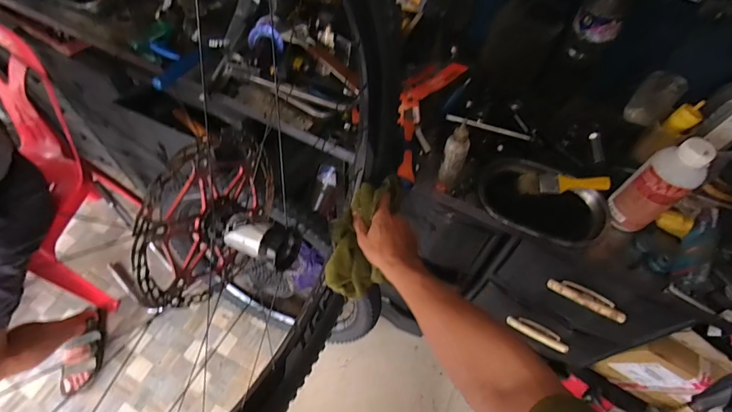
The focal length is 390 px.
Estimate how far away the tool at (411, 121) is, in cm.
76.1
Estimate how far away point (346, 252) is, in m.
0.622
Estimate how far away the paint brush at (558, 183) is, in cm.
69.8
